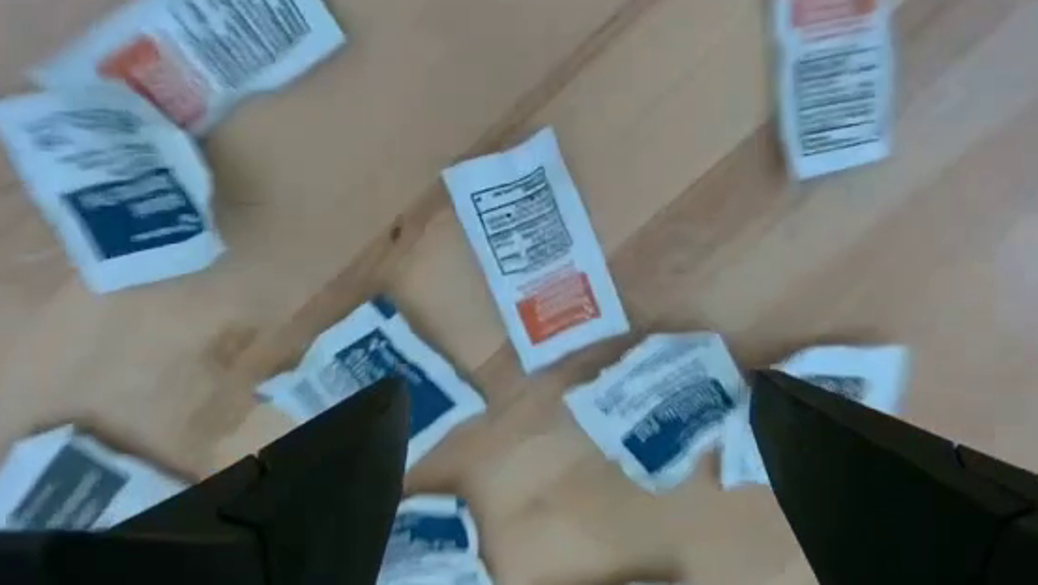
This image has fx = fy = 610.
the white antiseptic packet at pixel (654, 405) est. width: 47 mm
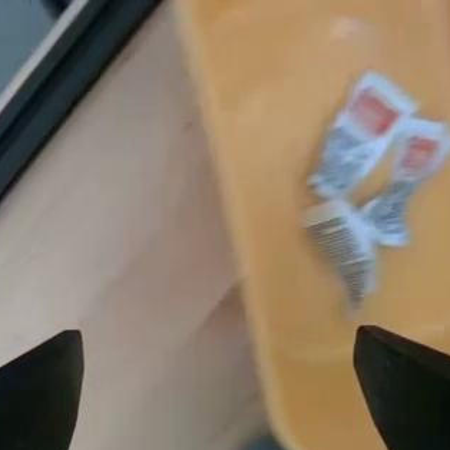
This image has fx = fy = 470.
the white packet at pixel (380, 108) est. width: 27 mm
